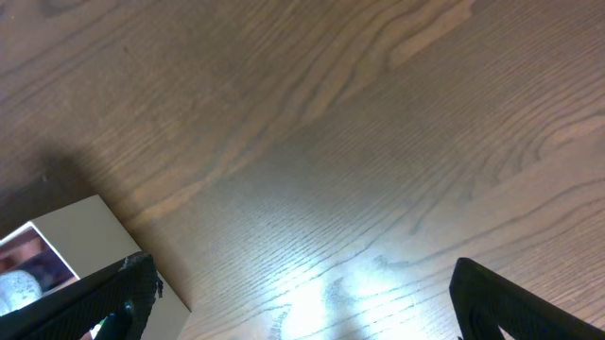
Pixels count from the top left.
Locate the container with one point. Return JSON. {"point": [65, 250]}
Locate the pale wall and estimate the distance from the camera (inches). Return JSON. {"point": null, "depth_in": null}
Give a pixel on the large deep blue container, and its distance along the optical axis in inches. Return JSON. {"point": null, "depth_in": null}
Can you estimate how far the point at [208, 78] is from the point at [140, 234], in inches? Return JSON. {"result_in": 8.1}
